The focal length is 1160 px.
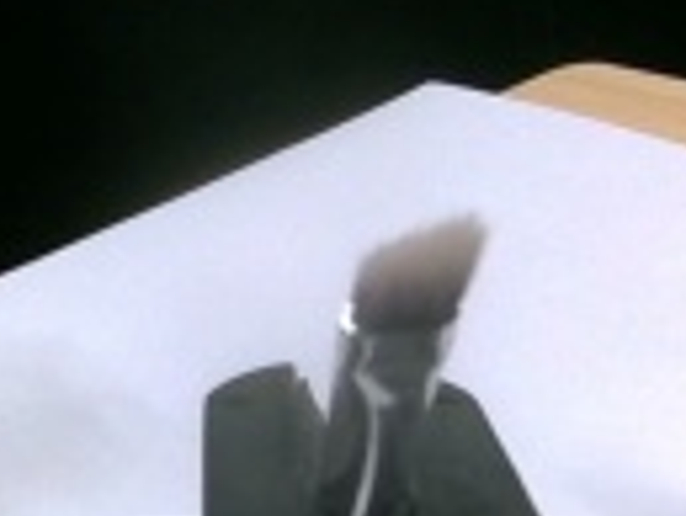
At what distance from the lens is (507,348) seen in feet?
1.333

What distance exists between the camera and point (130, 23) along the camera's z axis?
1.032 metres

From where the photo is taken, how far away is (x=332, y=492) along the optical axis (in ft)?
0.281

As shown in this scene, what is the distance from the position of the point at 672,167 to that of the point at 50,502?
0.292 meters

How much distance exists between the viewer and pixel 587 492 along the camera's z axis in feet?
1.087

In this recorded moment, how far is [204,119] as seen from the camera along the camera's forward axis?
1087 mm

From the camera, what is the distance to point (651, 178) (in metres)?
0.502

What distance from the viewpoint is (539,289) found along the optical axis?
1.438 feet

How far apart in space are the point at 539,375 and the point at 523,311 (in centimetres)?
4.4

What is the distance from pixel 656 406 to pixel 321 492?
0.293 metres

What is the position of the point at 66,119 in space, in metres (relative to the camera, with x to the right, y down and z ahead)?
(-0.248, -0.122, 1.029)

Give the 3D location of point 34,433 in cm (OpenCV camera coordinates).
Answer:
(-11.6, 6.6, 42.1)

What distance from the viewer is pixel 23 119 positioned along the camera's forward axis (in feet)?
3.316

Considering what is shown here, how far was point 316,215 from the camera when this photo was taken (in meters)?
0.539

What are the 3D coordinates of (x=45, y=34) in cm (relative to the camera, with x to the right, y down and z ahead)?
(-25.9, -19.1, 100.1)
